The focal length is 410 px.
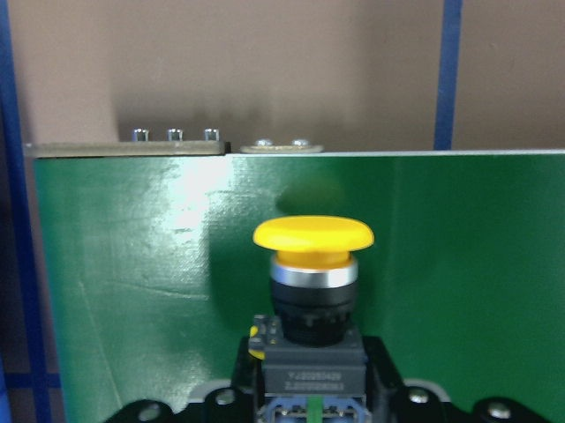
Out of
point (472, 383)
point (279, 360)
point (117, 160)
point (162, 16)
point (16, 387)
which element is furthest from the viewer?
point (16, 387)

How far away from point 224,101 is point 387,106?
0.09 m

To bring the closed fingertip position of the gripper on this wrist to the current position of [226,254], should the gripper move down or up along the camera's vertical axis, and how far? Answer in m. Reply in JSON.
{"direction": "up", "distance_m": 0.040}

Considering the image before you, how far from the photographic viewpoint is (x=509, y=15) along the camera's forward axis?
0.719 ft

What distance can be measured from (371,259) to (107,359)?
0.411ft

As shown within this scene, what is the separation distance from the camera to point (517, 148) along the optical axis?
23.1 cm

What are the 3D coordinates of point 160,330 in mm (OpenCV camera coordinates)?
(-56, 53, 180)

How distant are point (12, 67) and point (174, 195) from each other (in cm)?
13.7

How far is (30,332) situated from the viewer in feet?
0.82

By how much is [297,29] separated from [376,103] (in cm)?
5.9

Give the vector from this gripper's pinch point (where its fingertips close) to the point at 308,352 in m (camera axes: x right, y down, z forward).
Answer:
(-0.005, -0.012, -0.028)

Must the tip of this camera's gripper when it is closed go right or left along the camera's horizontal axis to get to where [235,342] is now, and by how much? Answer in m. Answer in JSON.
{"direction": "left", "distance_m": 0.035}

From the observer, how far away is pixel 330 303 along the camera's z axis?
0.13 metres

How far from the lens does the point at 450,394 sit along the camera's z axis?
0.407ft

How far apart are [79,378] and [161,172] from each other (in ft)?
0.33

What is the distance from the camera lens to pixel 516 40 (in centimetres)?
22.1

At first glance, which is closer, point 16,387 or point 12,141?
point 12,141

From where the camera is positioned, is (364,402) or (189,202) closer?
(364,402)

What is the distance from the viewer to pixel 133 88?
22.5cm

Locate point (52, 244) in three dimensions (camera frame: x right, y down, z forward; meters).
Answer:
(-0.099, 0.014, 0.172)

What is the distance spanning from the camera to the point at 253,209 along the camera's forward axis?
171 millimetres

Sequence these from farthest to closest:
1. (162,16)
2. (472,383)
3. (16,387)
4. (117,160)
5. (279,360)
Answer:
(16,387) → (162,16) → (472,383) → (117,160) → (279,360)

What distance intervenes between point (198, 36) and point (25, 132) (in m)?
0.11

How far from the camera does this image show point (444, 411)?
0.12 m

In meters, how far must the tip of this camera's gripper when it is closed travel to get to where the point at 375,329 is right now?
0.04

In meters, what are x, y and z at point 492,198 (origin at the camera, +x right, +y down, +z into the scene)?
(0.087, -0.005, 0.172)

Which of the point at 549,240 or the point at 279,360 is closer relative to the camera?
the point at 279,360
